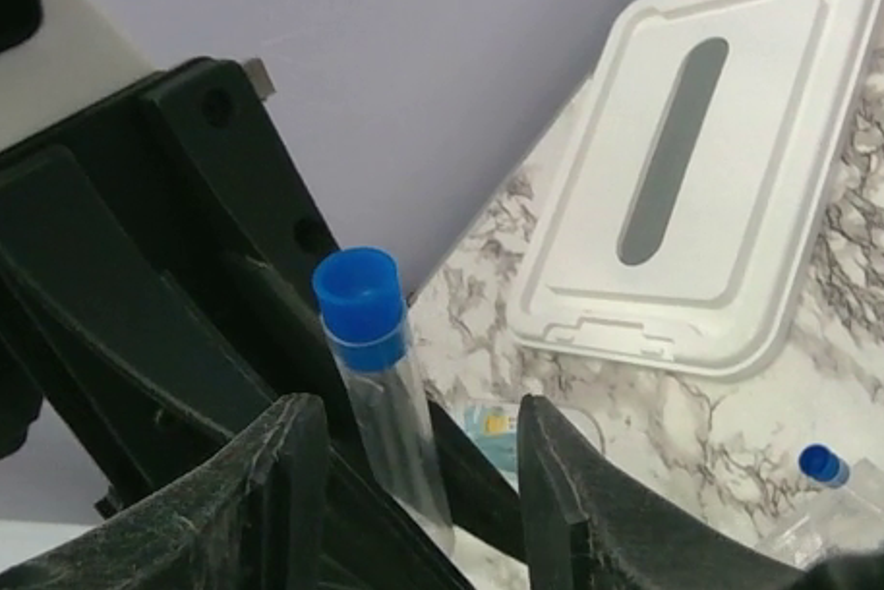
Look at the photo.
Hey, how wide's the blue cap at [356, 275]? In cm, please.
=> approximately 1.3 cm
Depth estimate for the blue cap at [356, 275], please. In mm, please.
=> approximately 131 mm
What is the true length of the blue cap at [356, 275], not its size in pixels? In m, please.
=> approximately 0.021 m
